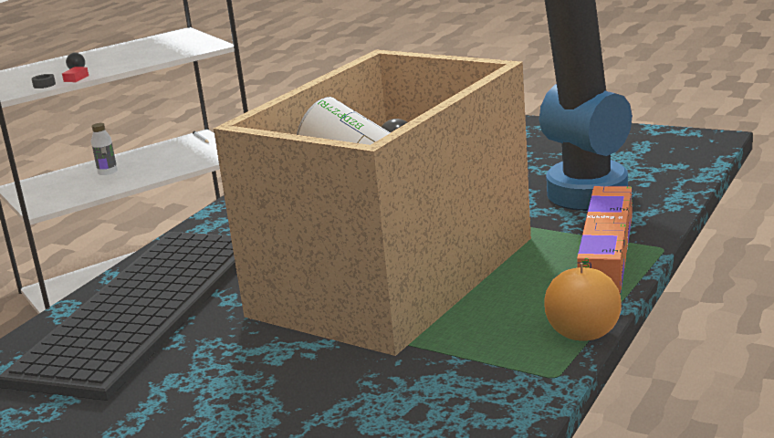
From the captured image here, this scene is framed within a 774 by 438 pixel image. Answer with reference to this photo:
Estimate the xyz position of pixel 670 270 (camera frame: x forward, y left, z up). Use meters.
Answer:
(1.278, -0.322, -0.059)

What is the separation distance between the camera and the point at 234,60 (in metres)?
4.672

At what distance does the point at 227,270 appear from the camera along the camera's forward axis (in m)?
1.330

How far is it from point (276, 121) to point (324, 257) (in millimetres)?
174

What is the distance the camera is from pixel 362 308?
1132 mm

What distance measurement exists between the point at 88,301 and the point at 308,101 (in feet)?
1.113

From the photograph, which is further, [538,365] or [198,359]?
[198,359]

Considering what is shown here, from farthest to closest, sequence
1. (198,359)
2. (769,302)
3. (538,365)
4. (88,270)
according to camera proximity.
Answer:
(88,270)
(769,302)
(198,359)
(538,365)

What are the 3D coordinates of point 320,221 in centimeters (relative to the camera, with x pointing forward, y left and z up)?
(111.8, 6.6, -0.2)

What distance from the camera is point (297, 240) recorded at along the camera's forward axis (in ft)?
3.764

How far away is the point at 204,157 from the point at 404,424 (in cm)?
182.1

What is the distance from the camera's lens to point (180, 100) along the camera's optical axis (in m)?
4.212

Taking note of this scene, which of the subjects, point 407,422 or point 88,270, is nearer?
point 407,422

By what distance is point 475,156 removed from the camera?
1.208 meters

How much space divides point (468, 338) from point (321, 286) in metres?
0.160

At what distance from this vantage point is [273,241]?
1.167 meters

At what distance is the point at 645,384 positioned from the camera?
2.166m
